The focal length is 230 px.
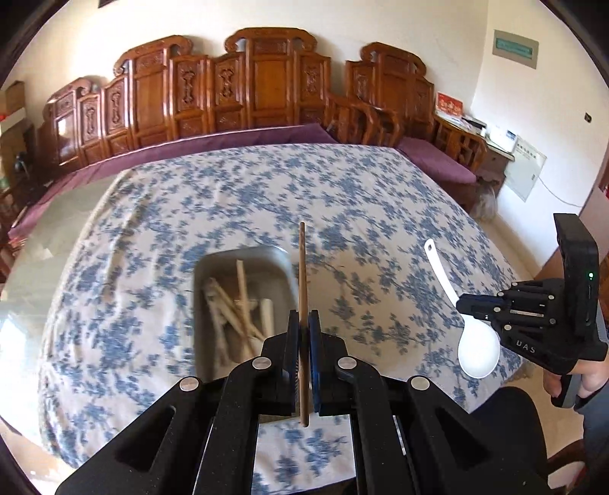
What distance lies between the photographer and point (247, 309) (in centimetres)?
27.6

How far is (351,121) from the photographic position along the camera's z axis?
0.93 metres

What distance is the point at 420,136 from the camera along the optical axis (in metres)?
1.36

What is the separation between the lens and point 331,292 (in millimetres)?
325

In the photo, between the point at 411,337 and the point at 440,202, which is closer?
the point at 411,337

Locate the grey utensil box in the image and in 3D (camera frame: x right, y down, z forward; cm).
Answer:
[284,263], at (-2.7, 0.6, 31.0)

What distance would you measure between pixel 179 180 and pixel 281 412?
1.954 feet

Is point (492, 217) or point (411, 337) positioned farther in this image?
point (492, 217)

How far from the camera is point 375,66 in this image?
41.25 inches

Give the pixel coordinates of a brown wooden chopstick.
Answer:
(302, 274)

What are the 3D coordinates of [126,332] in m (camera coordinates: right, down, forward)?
(-0.247, 0.103, 0.244)

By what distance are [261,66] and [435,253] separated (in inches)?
52.37

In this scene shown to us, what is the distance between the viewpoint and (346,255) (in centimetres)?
37.6

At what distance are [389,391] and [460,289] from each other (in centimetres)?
36.6

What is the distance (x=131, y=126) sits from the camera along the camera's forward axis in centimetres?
92.3

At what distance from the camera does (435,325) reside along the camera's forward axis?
29.5cm

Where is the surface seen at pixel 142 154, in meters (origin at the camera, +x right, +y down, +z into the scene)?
(-0.857, -0.552, 0.929)

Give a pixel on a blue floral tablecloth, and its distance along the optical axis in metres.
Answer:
(343, 198), 0.487 metres

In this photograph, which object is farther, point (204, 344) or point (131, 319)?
point (131, 319)

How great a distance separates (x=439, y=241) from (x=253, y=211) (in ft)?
1.25
